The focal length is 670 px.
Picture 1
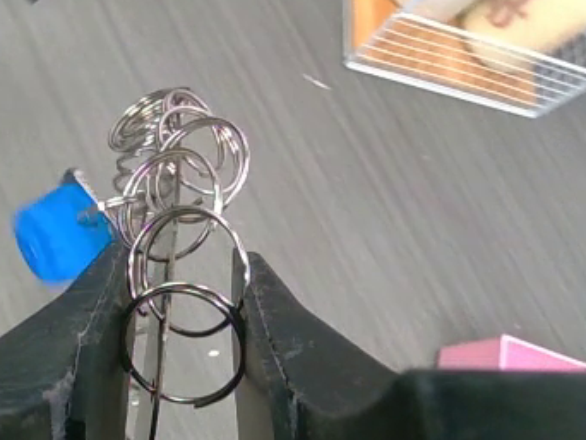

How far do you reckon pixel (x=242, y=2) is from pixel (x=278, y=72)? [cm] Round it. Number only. 7
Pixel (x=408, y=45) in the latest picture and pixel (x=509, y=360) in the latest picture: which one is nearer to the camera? pixel (x=509, y=360) in the latest picture
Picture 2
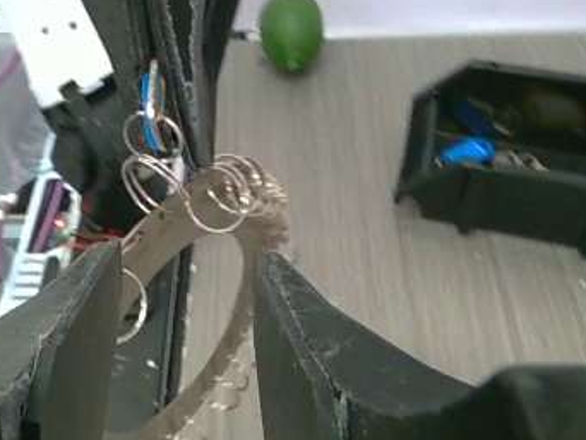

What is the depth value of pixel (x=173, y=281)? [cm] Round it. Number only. 51
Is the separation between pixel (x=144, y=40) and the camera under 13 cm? Nope.
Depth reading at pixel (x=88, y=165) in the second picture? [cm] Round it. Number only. 43
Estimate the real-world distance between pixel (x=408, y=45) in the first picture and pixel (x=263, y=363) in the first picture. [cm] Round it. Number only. 55
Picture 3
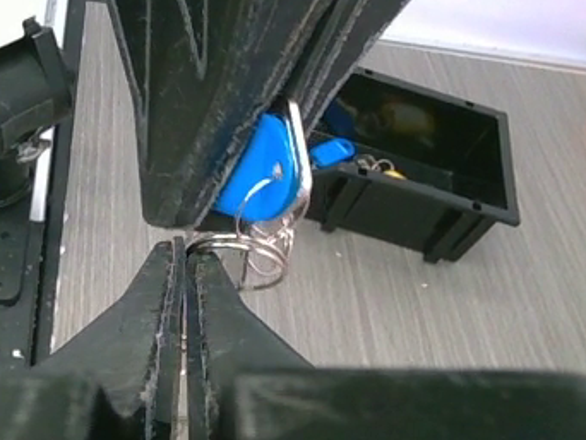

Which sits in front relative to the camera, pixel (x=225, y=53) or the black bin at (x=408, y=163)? pixel (x=225, y=53)
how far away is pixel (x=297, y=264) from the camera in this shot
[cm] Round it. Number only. 53
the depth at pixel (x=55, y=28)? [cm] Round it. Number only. 59
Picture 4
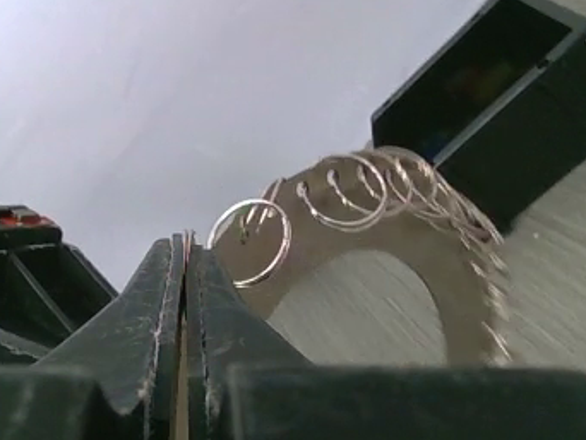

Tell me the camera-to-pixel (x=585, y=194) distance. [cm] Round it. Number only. 44
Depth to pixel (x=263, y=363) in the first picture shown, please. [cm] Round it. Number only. 9
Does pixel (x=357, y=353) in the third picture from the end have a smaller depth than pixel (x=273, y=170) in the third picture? Yep.
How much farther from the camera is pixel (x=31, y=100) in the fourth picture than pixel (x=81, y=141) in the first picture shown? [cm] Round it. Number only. 20
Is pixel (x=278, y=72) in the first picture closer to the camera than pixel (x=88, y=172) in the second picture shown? Nope.
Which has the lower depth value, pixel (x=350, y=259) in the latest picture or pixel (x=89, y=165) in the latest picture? pixel (x=350, y=259) in the latest picture
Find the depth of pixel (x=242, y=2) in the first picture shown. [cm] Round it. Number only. 55
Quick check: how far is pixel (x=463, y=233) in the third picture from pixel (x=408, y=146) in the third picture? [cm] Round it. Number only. 11
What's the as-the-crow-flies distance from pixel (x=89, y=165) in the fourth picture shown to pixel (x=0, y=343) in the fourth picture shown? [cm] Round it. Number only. 55
